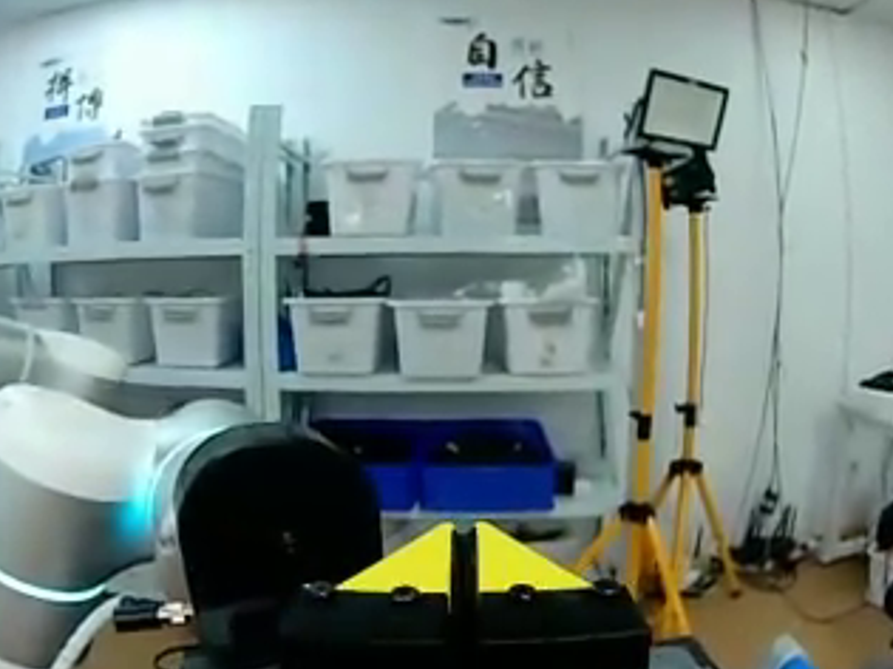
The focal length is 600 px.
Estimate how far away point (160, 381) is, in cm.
177.7
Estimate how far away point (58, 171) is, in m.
2.192
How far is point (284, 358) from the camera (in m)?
1.855
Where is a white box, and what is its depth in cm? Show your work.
Position in the image: (440, 333)
Edges: (398, 340), (483, 340)
Size in the image = 483 − 398 = 85 px
True size ≈ 24.5 cm
Depth = focal length × true size / size in the image = 600 × 24.5 / 85 = 172.9 cm
